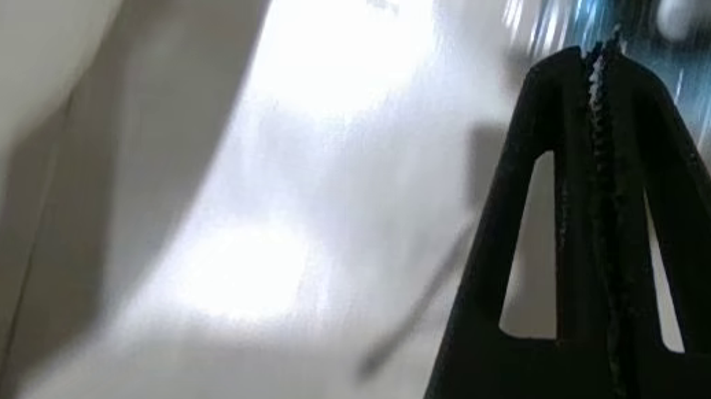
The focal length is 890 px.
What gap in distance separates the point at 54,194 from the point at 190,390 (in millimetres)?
154

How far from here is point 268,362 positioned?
612mm

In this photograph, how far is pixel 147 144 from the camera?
602 mm

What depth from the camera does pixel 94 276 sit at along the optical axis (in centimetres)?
60.5

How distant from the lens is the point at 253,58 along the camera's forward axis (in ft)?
1.953

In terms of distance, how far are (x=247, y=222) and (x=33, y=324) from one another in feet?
0.482

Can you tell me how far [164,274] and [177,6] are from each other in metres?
0.175

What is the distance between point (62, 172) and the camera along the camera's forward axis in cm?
60.3

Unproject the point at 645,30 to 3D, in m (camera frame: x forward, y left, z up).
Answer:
(0.411, -0.141, 0.083)

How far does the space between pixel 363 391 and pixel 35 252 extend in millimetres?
228

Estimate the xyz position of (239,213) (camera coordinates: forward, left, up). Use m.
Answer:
(0.605, 0.073, -0.007)

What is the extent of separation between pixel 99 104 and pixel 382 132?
18.2 centimetres

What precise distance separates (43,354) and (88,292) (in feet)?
0.162

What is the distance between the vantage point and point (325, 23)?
1.940 ft

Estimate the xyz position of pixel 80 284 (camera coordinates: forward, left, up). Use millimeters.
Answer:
(605, 172, -52)

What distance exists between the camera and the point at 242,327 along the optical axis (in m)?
0.610

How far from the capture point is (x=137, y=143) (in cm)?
60.2

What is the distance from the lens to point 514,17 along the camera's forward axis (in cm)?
58.6
